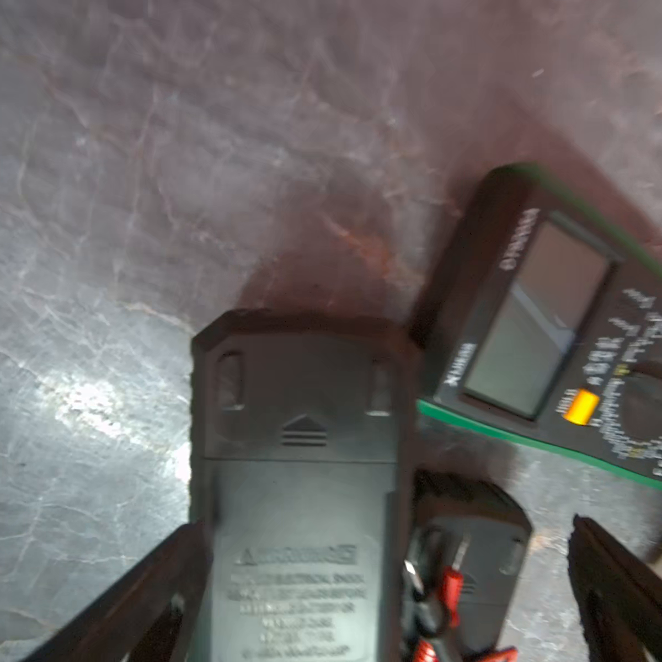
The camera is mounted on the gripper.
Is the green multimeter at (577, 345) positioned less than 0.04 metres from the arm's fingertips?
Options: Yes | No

No

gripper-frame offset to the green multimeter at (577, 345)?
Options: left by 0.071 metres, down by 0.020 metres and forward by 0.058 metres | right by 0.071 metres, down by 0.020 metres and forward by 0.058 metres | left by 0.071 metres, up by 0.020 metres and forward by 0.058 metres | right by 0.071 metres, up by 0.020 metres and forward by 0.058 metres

right by 0.071 metres, up by 0.020 metres and forward by 0.058 metres

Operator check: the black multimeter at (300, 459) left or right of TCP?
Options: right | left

left

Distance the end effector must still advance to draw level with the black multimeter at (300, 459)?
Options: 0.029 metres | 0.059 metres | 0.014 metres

0.014 metres

